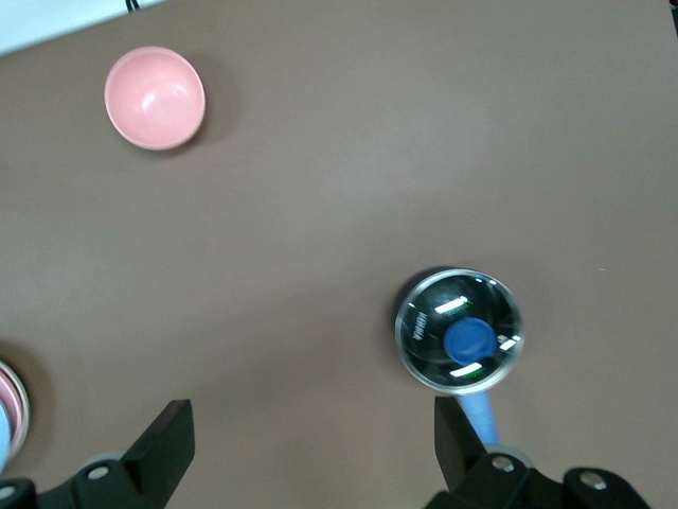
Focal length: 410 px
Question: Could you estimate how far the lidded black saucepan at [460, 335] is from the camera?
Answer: 52.2 centimetres

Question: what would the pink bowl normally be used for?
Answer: holding food

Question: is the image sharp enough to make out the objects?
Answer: yes, mostly sharp

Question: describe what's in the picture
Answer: A robot gripper's dark fingers are over a grayish-brown surface with a pink bowl, a small pot with a glass lid and blue knob and handle, and part of a round pink and blue item at the left edge.

